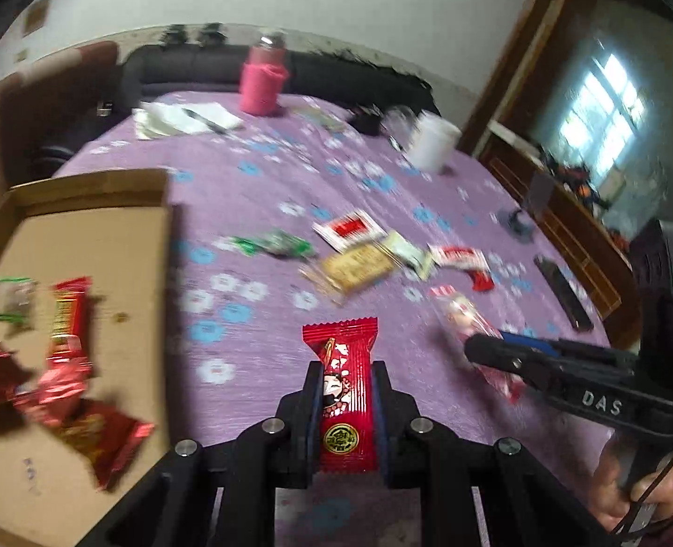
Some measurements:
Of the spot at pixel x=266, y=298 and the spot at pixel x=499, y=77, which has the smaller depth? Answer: the spot at pixel x=266, y=298
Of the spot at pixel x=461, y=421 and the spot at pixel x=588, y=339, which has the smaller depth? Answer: the spot at pixel x=461, y=421
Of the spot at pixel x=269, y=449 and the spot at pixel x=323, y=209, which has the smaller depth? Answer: the spot at pixel x=269, y=449
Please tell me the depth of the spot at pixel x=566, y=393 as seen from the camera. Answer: 8.8 cm
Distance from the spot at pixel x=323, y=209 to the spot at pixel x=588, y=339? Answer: 45.2 cm
